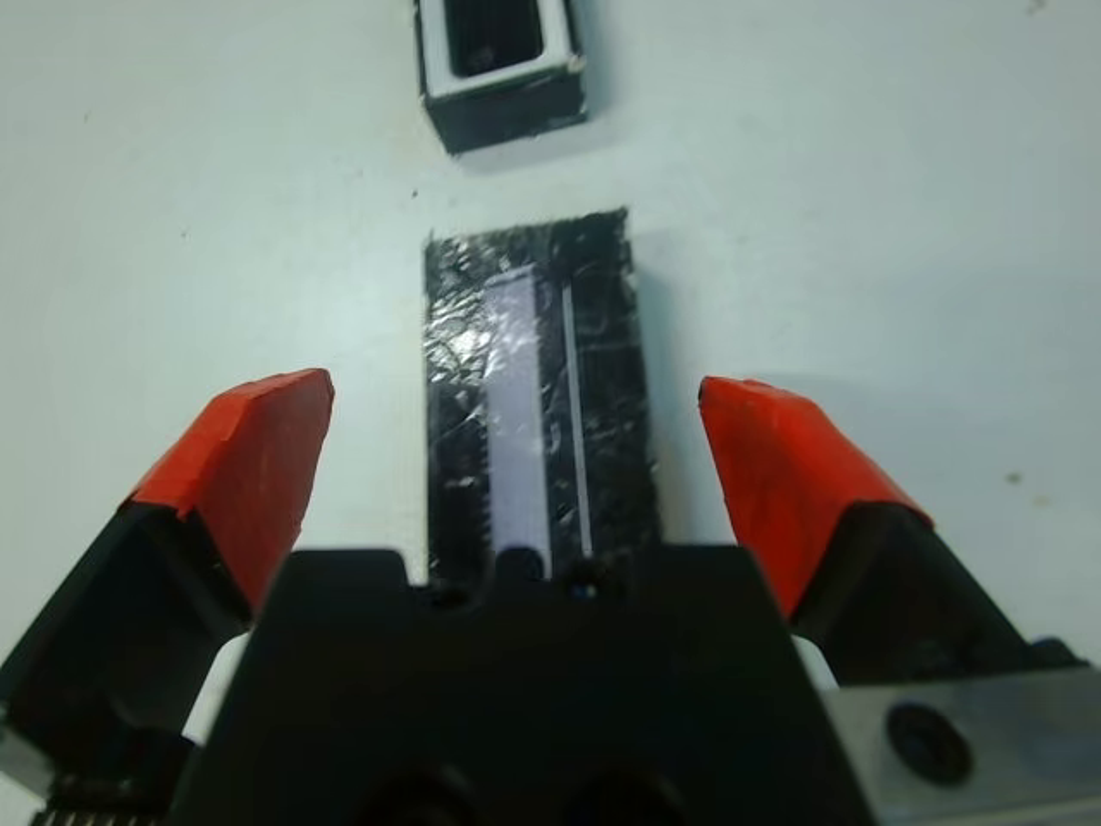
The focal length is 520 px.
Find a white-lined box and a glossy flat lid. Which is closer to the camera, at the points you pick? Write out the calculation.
White-lined box: at (498, 61), depth ≈ 15.4 cm
Glossy flat lid: at (535, 386), depth ≈ 12.8 cm
Compare the depths: 12.8 < 15.4
Closer to the camera: glossy flat lid
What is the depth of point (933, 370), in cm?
12.7
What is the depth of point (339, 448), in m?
0.163
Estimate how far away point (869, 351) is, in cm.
13.1
